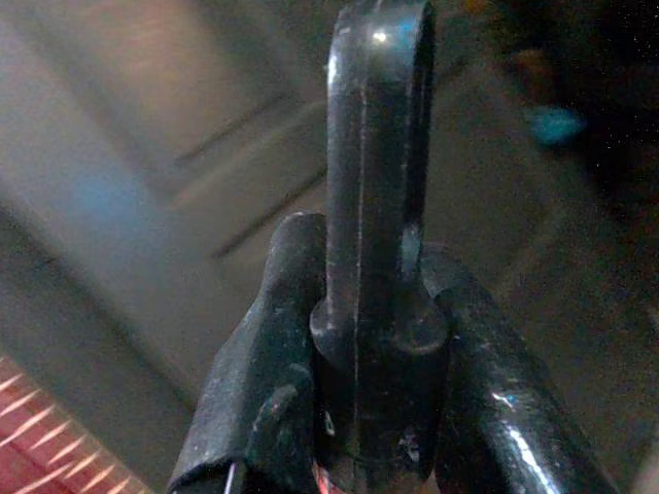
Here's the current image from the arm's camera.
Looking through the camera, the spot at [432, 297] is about 71 mm away.
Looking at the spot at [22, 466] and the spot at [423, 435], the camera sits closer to the spot at [423, 435].
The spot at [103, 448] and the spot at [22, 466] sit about 77 mm from each other.
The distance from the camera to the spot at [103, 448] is 436 mm.
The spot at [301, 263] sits 74 mm from the camera.
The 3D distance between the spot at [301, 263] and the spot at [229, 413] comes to 28 mm.
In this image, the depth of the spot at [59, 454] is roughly 422 mm.
